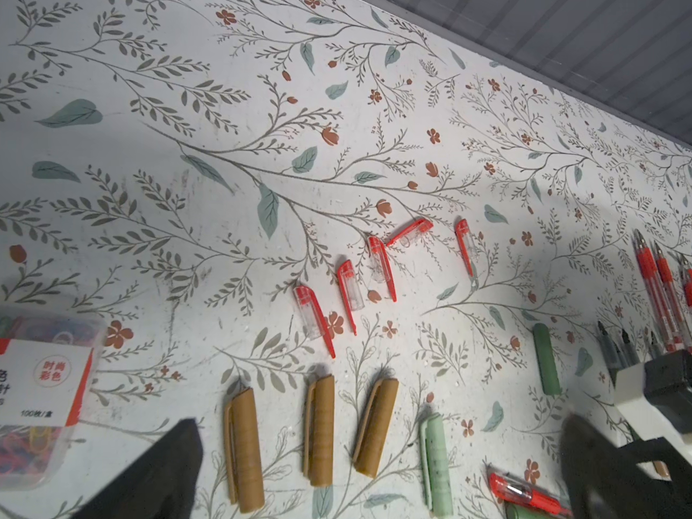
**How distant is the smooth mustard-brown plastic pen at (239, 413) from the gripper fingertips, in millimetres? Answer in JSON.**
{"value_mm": 142}

